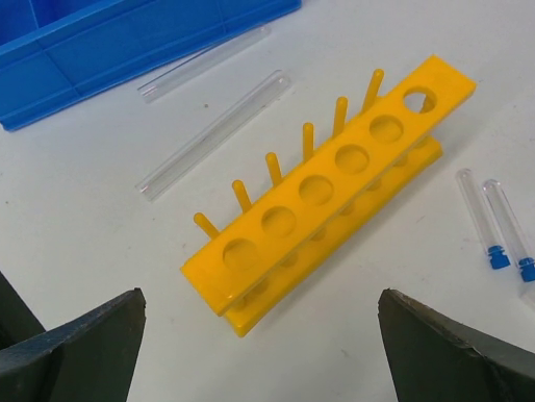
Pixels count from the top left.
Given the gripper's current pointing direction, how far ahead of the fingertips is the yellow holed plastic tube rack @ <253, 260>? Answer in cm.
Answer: approx. 7.5 centimeters
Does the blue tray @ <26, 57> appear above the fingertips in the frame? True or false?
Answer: true
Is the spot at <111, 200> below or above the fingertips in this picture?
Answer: above
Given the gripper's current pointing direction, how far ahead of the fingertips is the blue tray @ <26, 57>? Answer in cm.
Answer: approx. 27.6 centimeters
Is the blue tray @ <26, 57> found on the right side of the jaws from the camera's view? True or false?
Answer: false
